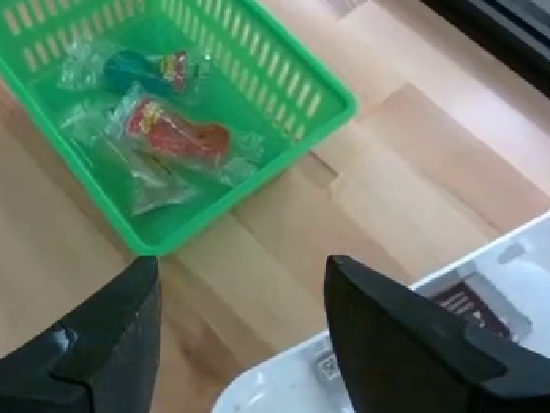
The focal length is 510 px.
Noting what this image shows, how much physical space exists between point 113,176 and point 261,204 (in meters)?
0.074

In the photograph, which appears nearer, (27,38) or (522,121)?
(27,38)

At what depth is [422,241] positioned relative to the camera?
0.869ft

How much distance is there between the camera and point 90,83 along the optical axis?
0.262m

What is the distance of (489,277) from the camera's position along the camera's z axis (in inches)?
10.13

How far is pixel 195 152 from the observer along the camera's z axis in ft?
0.808

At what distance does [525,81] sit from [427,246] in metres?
0.123

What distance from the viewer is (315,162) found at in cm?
27.4

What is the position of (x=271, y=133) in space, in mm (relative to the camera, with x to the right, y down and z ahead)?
(-3, -38, 269)

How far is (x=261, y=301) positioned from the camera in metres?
0.241

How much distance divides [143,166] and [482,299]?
0.163 m

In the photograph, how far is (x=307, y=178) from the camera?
0.883ft

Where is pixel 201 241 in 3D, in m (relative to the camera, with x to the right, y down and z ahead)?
(-0.036, 0.017, 0.248)

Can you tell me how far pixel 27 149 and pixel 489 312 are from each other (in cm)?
23.1

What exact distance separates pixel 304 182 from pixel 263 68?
0.061 m

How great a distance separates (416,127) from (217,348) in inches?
6.26

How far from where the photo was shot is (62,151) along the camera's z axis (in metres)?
0.193

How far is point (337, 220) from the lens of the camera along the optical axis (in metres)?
0.262

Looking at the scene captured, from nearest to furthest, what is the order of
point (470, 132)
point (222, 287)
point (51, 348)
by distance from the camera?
1. point (51, 348)
2. point (222, 287)
3. point (470, 132)

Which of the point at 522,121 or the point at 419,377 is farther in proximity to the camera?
the point at 522,121

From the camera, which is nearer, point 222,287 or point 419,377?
point 419,377

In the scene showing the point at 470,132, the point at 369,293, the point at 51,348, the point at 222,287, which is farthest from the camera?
the point at 470,132

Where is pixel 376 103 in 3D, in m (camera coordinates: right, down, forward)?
(0.055, -0.057, 0.293)
